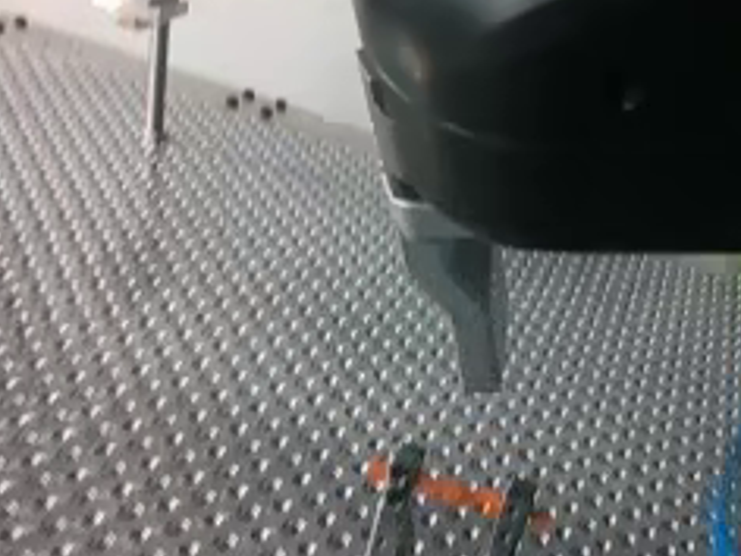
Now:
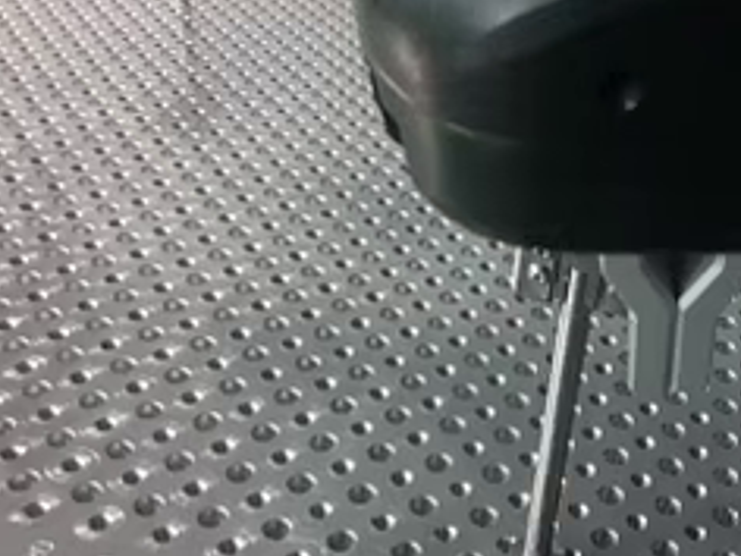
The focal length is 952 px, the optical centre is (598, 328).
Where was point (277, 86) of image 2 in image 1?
[219, 271]
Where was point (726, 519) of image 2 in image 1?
out of view
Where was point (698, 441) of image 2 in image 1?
out of view
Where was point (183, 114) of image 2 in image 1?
[114, 295]
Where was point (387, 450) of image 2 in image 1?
out of view
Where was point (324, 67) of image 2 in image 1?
[273, 254]
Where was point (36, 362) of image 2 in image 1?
out of view
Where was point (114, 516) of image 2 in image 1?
out of view
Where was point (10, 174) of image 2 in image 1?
out of view
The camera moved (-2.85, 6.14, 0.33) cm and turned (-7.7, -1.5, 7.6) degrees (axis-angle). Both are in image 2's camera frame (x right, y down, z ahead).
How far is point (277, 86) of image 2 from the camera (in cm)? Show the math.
In image 1: (219, 271)
Lens distortion: small
Corrected for the turn = (219, 271) rotated by (7.7, 1.5, -7.6) degrees = (230, 192)
Shift in y = 192 − 86 = 106 px
Pixels from centre = 192 − 328 = -136 px
Depth = (focal length × move down − pixels from centre × move ahead) / shift = (952 × 6.14 − (-136) × 0.33) / 106 = (5845.28 − (-44.88)) / 106 = 5890.16 / 106 = 55.6 cm
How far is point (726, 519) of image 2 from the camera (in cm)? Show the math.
In image 1: out of view, so can't triangulate
Depth by eye ≈ 32.8 cm
